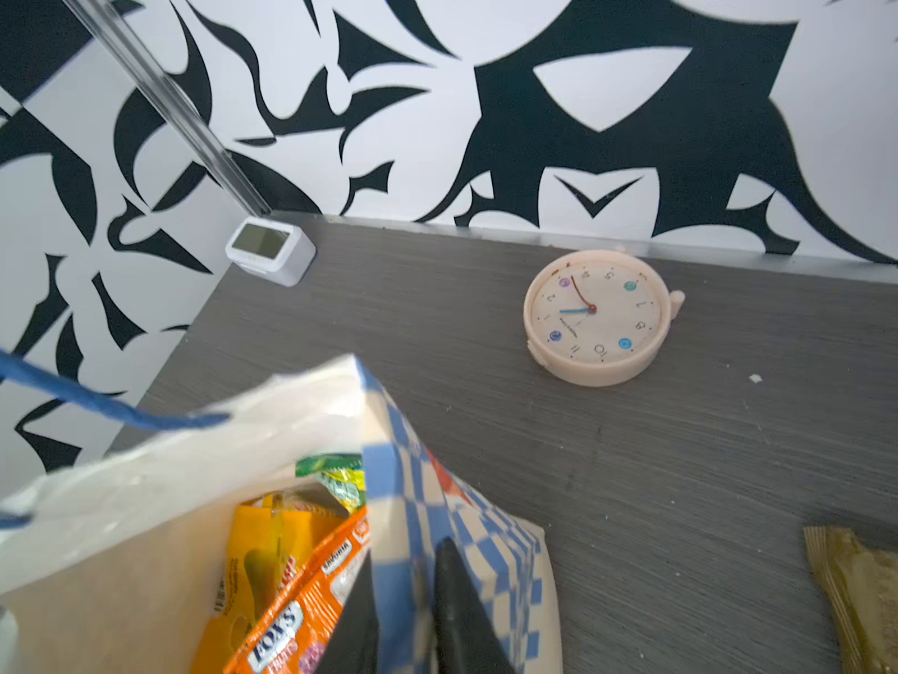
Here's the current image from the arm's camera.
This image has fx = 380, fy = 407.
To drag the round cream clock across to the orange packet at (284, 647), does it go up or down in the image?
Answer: Down.
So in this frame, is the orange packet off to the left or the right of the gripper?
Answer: Left.
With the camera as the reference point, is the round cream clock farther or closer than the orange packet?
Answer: Farther.
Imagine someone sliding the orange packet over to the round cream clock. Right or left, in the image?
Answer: Right.
